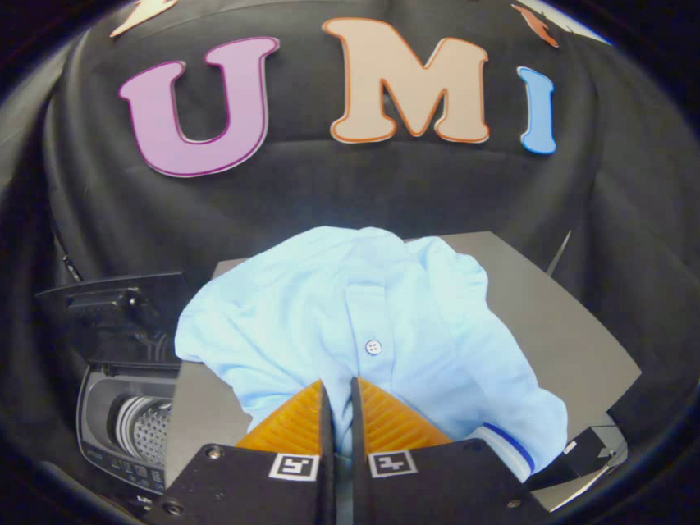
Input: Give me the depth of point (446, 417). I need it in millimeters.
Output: I'd estimate 107 mm.
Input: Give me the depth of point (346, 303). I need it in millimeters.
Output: I'd estimate 174 mm.
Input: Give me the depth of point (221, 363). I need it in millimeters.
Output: I'd estimate 141 mm.
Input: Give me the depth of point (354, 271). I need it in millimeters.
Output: I'd estimate 197 mm.
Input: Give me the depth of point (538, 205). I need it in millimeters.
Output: I'd estimate 593 mm.
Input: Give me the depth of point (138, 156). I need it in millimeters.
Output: I'd estimate 350 mm.
